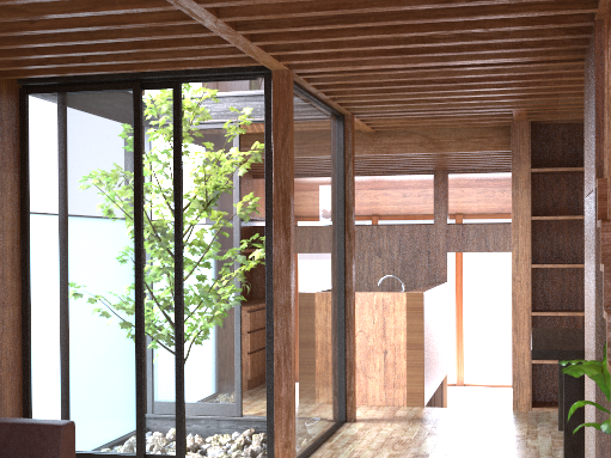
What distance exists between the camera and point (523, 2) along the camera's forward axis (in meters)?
4.58

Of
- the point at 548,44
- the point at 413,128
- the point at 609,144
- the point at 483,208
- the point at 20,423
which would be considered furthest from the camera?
the point at 483,208

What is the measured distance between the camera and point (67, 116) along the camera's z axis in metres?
6.22

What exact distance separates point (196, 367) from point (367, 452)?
1948 mm

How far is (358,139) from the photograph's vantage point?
9.22 meters

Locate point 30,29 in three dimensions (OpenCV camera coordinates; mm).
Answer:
(-1240, -899, 4751)

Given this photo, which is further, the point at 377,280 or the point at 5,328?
the point at 377,280

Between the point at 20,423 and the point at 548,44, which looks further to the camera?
the point at 548,44

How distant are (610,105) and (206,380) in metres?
4.58

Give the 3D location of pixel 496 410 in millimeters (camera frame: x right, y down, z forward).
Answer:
(1517, 1446, 8472)

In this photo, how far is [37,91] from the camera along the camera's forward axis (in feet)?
20.5

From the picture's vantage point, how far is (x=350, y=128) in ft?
26.1

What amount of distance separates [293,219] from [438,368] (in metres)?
4.38

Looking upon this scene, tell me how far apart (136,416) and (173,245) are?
40.1 inches

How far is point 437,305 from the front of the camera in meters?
9.84

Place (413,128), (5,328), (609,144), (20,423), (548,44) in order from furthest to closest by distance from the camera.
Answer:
1. (413,128)
2. (5,328)
3. (548,44)
4. (20,423)
5. (609,144)

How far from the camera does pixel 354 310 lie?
799 centimetres

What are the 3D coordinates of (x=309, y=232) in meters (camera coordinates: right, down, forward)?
(0.02, 0.02, 6.79)

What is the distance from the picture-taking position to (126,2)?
436cm

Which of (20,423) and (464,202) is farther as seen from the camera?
(464,202)

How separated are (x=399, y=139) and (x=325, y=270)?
221cm

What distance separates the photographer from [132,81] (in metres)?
6.16

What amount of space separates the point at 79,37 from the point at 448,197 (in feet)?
22.0
